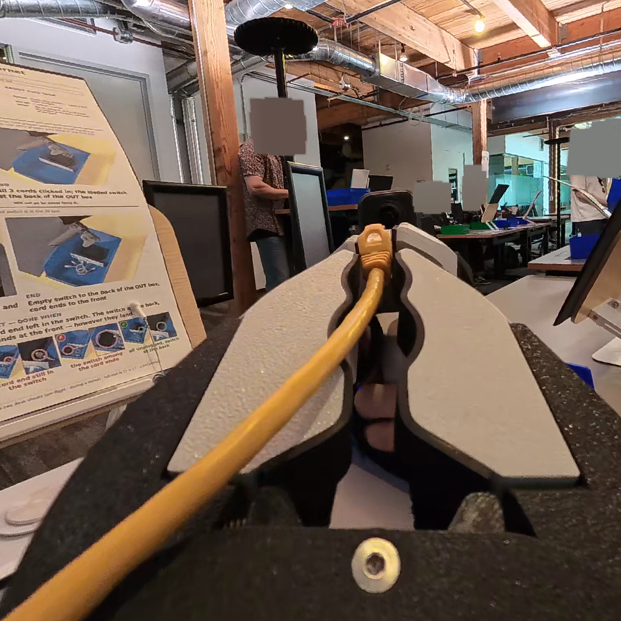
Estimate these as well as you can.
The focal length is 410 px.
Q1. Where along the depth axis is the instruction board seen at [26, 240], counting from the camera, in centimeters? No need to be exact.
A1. It's roughly 46 centimeters from the lens.

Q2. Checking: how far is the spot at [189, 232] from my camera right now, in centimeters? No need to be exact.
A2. That's 107 centimeters.

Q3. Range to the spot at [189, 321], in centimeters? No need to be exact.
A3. About 55 centimeters.

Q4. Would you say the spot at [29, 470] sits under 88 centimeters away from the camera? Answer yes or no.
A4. no

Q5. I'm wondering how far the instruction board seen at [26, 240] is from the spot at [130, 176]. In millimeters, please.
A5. approx 146 millimeters

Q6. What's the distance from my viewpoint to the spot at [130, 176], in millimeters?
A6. Approximately 552 millimeters.

